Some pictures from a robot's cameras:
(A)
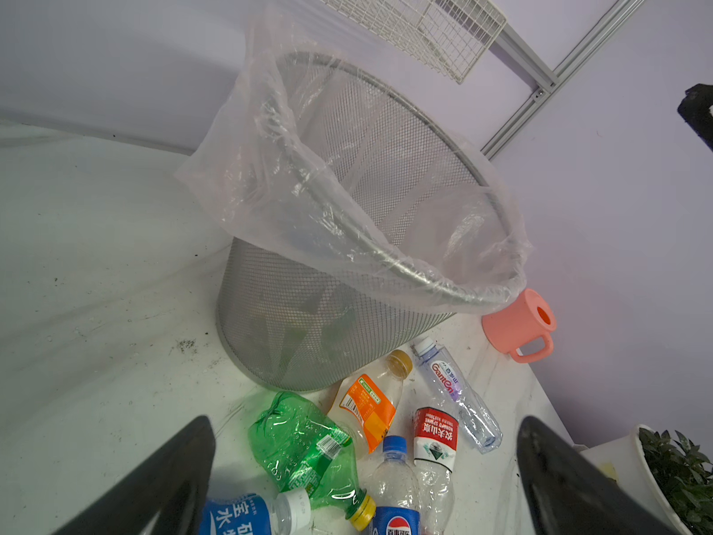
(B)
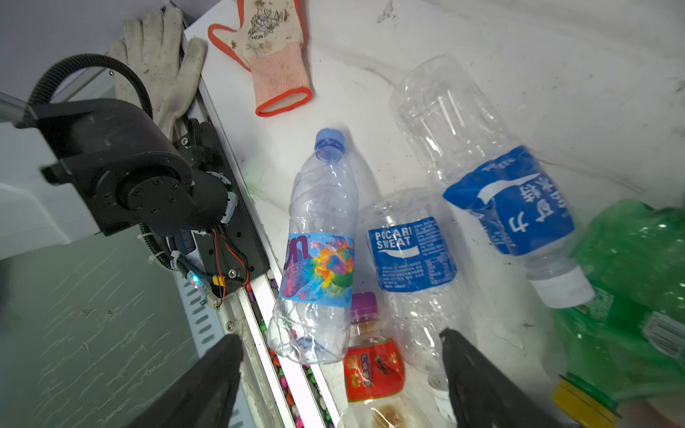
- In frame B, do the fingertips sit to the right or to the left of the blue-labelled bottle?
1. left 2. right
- 1
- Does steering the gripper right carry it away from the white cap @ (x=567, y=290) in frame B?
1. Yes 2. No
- 2
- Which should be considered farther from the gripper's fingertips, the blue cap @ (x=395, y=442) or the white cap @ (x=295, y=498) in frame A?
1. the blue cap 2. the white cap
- 1
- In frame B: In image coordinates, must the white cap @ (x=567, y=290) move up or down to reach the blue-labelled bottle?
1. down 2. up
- 2
